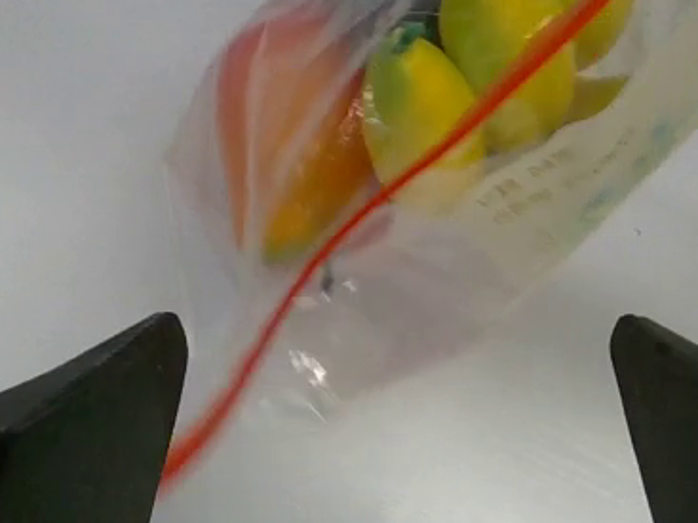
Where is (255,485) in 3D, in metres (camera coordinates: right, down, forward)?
(-0.048, 0.118, 0.398)

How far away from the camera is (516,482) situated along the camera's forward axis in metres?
0.402

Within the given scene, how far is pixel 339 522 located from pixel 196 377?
11.0 centimetres

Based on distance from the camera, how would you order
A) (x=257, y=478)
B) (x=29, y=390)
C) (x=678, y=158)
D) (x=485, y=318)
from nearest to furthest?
(x=29, y=390), (x=257, y=478), (x=485, y=318), (x=678, y=158)

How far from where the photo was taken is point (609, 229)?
463mm

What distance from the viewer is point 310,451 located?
40.5 centimetres

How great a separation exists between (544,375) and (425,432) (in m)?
0.078

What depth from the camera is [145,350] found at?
131 millimetres

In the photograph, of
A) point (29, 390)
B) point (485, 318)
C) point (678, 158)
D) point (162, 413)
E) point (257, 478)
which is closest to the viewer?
point (29, 390)

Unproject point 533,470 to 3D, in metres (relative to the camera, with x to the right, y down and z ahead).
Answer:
(0.102, 0.115, 0.405)

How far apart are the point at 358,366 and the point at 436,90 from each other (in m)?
0.245

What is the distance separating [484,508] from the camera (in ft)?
1.301

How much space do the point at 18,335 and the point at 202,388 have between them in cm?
10.6

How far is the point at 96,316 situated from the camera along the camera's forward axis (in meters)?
0.429

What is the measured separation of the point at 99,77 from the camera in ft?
1.606

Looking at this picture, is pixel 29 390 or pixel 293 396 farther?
pixel 293 396

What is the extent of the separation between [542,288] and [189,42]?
0.931 feet

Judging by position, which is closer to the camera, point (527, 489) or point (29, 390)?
point (29, 390)

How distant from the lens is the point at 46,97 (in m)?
0.482

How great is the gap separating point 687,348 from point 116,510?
3.76 inches

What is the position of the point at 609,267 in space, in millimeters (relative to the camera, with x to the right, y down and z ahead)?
(163, 4, 453)

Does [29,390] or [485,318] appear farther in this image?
[485,318]

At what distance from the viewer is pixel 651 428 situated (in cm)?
12.7
